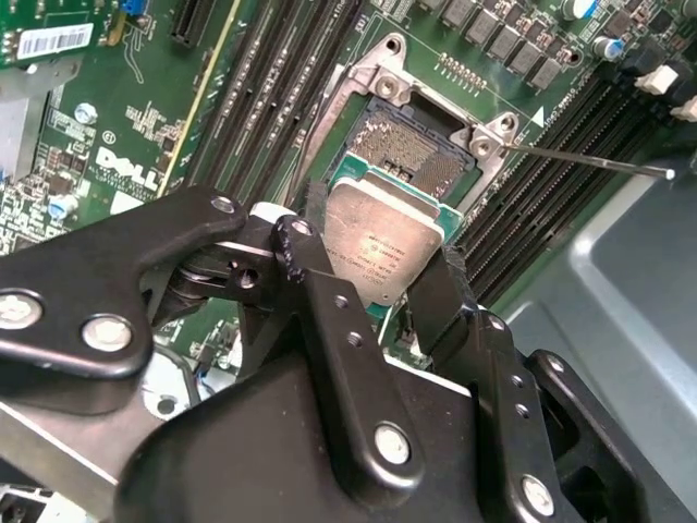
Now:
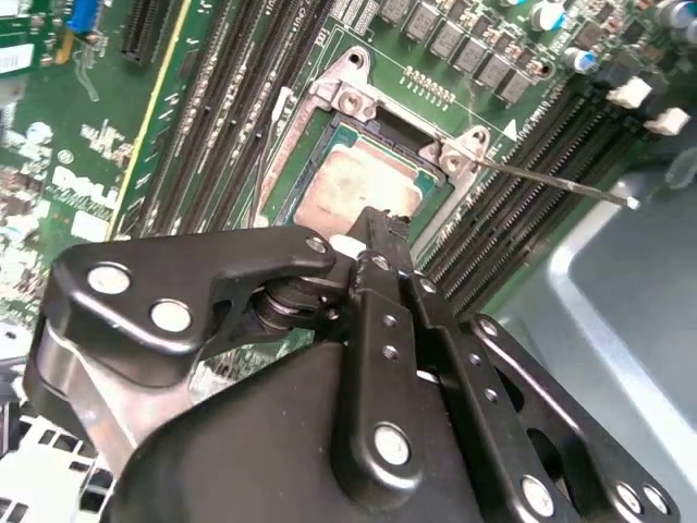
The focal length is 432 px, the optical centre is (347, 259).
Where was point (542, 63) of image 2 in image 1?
[572, 51]
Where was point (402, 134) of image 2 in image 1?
[434, 119]
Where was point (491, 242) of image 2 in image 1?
[516, 226]
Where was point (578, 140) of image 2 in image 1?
[604, 127]
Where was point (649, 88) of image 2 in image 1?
[676, 75]
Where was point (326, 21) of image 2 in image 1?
[366, 7]
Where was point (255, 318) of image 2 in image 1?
moved
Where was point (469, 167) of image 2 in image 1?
[498, 152]
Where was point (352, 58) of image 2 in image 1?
[389, 44]
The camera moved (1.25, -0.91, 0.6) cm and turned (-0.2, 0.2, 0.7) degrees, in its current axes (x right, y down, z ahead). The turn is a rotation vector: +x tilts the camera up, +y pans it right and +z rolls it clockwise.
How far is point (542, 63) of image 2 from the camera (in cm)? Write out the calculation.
In image 1: (572, 51)
Lens distortion: small
Without the rotation = (572, 51) rotated by (0.2, -0.2, -0.7) degrees = (568, 47)
Disparity in x = 568 - 542 = 26 px
Pixels from centre = 568 - 347 = 221 px
Depth = (focal length · move right - pixels from centre · move ahead) / disparity = (432 · 1.25 - 221 · 0.6) / 26 = (540 - 132.6) / 26 = 407.4 / 26 = 15.7 cm
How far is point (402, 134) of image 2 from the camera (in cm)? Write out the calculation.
In image 1: (434, 119)
Lens distortion: small
Without the rotation = (434, 119) rotated by (0.2, -0.2, -0.7) degrees = (431, 116)
Disparity in x = 431 - 402 = 29 px
Pixels from centre = 431 - 347 = 84 px
Depth = (focal length · move right - pixels from centre · move ahead) / disparity = (432 · 1.25 - 84 · 0.6) / 29 = (540 - 50.4) / 29 = 489.6 / 29 = 16.9 cm
